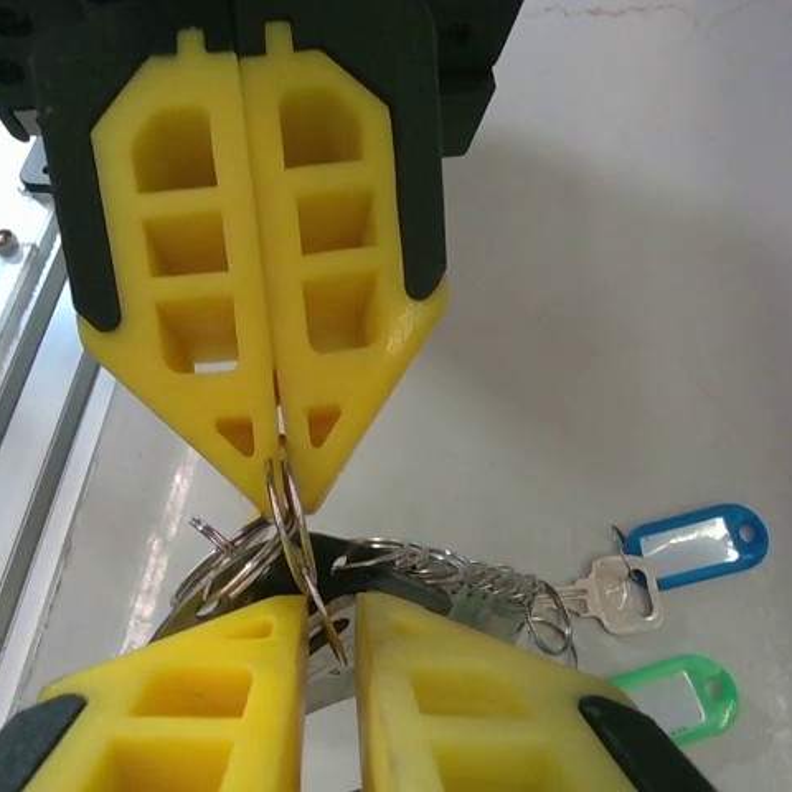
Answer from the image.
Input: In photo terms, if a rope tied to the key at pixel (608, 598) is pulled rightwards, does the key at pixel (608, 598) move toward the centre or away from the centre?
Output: Away from the centre
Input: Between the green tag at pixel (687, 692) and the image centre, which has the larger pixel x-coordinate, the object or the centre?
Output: The object
